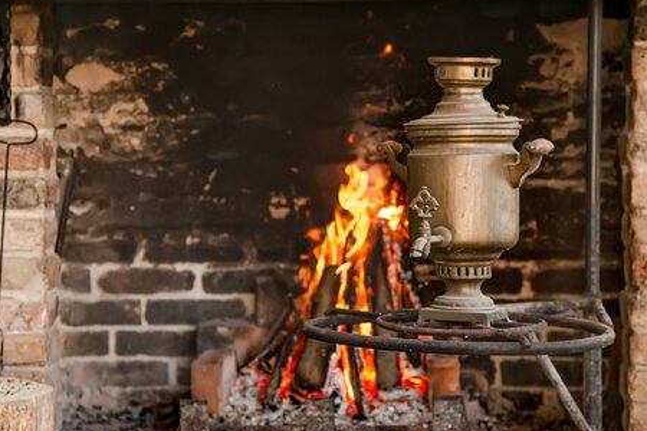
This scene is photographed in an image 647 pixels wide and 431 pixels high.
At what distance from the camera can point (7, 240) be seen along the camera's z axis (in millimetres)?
3318

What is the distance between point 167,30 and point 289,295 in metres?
0.98

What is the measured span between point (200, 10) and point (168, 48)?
0.16 m

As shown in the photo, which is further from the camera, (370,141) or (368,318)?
(370,141)

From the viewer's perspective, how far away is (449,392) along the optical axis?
3501 mm

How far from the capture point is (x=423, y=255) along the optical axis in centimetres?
228

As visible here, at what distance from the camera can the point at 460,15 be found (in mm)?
3717

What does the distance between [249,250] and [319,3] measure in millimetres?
862

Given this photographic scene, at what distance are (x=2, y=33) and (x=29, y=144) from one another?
1.08 feet

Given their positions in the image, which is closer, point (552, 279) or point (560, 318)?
point (560, 318)

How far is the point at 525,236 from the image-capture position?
374 cm

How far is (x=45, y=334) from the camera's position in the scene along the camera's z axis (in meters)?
3.34

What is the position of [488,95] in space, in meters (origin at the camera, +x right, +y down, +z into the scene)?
(0.54, -0.40, 3.71)

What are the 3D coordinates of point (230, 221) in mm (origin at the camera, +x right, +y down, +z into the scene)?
(-314, 22, 3799)

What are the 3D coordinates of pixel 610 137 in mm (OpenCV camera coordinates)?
(940, -257, 3675)

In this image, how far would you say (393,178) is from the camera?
3757 millimetres

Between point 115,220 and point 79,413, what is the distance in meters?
0.67

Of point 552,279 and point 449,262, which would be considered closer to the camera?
point 449,262

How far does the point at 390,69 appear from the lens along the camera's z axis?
3747mm

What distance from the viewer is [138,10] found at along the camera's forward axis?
376 cm

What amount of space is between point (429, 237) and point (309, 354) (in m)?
1.40
